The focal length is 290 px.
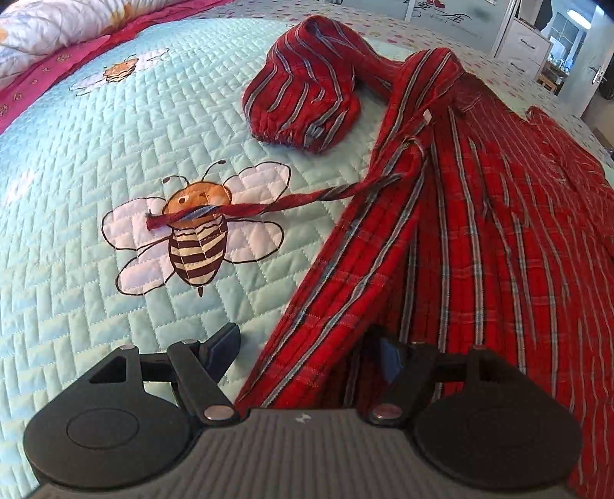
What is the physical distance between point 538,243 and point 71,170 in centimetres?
44.4

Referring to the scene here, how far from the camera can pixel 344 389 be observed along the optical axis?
135 mm

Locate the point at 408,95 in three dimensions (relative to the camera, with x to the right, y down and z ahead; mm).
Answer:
(106, -165, 233)

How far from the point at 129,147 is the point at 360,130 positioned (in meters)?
0.228

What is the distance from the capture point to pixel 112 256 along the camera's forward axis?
0.543ft

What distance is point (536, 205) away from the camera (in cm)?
22.5

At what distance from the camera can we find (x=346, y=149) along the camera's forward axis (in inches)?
9.46

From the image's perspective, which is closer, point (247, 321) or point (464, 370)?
point (464, 370)

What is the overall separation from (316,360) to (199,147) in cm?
20.3

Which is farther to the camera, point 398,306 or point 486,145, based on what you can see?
point 486,145

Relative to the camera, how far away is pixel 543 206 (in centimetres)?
22.4

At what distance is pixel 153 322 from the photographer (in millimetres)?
148

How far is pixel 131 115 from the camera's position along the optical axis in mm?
249

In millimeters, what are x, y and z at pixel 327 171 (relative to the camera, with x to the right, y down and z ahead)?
(21, -75, 223)

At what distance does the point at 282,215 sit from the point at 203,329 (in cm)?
9.4

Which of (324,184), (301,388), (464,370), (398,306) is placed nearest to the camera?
(464,370)

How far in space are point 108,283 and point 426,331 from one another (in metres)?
0.203

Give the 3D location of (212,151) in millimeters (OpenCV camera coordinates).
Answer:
(-77, -97, 226)

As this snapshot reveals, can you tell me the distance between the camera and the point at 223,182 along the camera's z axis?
0.208 meters

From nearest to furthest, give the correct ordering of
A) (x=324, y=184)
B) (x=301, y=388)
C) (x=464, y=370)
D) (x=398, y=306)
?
(x=464, y=370) → (x=301, y=388) → (x=398, y=306) → (x=324, y=184)

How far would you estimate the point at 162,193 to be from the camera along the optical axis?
0.197 metres

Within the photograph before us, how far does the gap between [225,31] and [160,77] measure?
10.20 inches

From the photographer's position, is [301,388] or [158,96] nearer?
[301,388]
